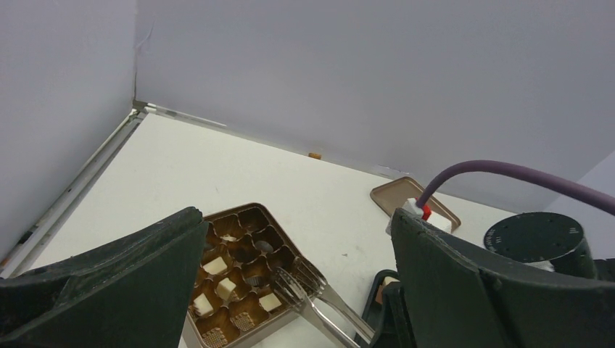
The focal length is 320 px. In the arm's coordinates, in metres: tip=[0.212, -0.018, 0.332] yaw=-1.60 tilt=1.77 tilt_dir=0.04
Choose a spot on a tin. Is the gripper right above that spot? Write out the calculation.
Tin: at (234, 322)
Going straight down, the gripper lands: below the picture
Gap right in the picture: about 0.014 m
Gap up in the picture: about 0.088 m
Picture right, in the arm's axes = (cos(yaw), sin(yaw)) = (cos(-1.60), sin(-1.60)) = (-0.029, -1.000)
Picture up, in the arm's axes = (-sin(yaw), cos(yaw)) = (1.000, -0.029)
Move = gap right * picture right + gap up * picture up = 0.014 * (-0.029, -1.000) + 0.088 * (1.000, -0.029) = (0.088, -0.017) m
New position = tip + move = (0.212, -0.018) + (0.088, -0.017) = (0.300, -0.035) m
Length of the move = sqrt(0.088^2 + (-0.017)^2) = 0.090 m
Lined up (within 0.02 m)? 0.090 >= 0.02, so no
